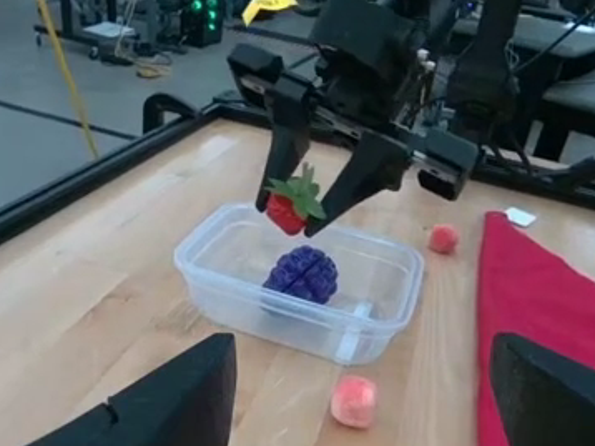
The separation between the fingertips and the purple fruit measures 29.0 cm.
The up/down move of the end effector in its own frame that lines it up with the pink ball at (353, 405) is 13.3 cm down.
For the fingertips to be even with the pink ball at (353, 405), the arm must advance 18.1 cm.
